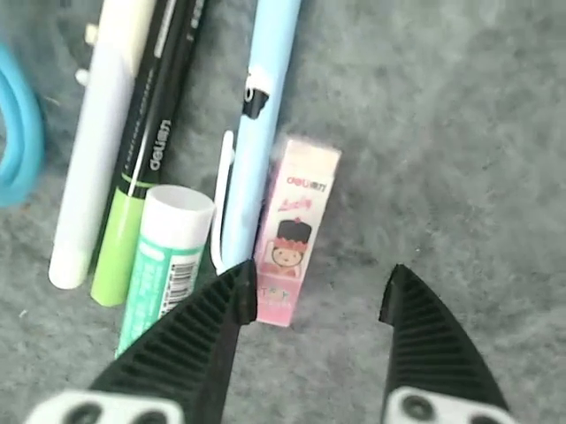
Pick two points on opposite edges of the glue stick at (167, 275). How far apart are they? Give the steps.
Real size ≈ 1.8 cm
Opposite edges: (133, 268), (195, 281)
Size in the image = sqrt((195 - 133)^2 + (281 - 268)^2) = 63 px
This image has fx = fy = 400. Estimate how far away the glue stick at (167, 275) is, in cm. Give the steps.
Distance from the camera = focal length * real size / size in the image = 400 * 1.8 / 63 = 11.4 cm
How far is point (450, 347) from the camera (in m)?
0.092
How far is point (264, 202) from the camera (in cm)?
12.3
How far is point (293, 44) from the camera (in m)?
0.116
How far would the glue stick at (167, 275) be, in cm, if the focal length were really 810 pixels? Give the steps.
Distance from the camera = focal length * real size / size in the image = 810 * 1.8 / 63 = 23.1 cm
